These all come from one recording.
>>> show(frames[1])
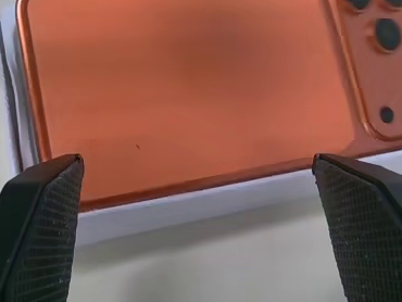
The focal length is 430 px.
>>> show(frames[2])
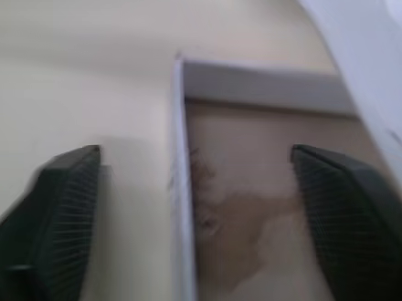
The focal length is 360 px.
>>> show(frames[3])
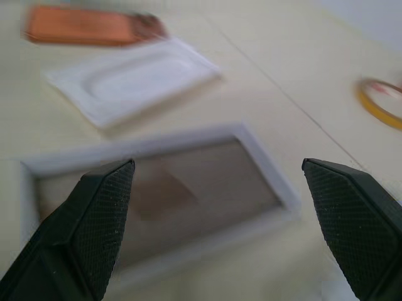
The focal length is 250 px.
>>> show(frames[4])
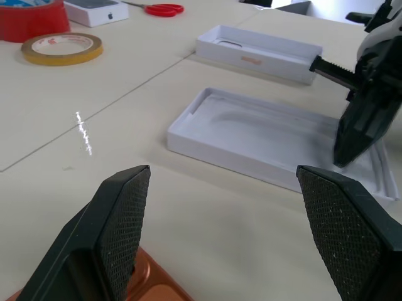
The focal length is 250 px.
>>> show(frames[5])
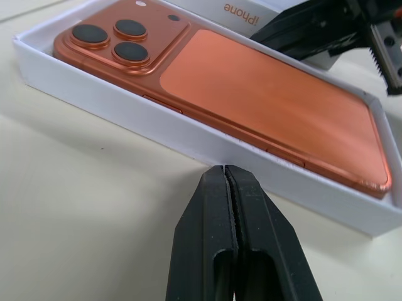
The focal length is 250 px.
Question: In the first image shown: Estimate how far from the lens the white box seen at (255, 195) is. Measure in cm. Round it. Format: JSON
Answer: {"answer_cm": 15}

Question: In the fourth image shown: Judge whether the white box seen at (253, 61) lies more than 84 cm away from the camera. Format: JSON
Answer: {"answer": false}

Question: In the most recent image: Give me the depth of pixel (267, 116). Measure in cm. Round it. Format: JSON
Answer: {"answer_cm": 10}

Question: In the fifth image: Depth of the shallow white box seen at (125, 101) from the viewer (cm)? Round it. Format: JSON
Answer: {"answer_cm": 10}

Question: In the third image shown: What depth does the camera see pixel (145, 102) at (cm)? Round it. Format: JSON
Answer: {"answer_cm": 25}

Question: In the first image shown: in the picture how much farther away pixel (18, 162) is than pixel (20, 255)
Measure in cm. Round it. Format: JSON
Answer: {"answer_cm": 7}

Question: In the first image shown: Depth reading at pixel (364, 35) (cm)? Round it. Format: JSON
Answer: {"answer_cm": 18}

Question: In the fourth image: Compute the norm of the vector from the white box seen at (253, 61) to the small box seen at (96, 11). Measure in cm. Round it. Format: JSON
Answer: {"answer_cm": 31}

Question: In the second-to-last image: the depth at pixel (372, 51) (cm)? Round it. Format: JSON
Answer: {"answer_cm": 20}

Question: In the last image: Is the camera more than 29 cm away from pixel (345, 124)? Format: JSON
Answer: {"answer": false}

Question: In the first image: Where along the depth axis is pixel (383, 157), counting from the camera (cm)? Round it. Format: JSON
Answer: {"answer_cm": 17}

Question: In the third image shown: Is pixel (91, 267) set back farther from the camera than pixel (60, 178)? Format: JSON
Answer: {"answer": false}

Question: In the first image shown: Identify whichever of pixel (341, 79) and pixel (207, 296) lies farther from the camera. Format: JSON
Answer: {"answer": "pixel (341, 79)"}

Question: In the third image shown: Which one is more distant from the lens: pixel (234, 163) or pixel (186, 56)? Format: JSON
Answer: {"answer": "pixel (186, 56)"}

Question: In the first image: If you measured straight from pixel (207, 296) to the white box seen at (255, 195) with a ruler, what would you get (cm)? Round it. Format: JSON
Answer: {"answer_cm": 4}

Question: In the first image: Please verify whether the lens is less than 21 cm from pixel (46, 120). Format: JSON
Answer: {"answer": true}

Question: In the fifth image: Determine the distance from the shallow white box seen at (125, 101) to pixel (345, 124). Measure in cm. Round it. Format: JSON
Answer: {"answer_cm": 11}

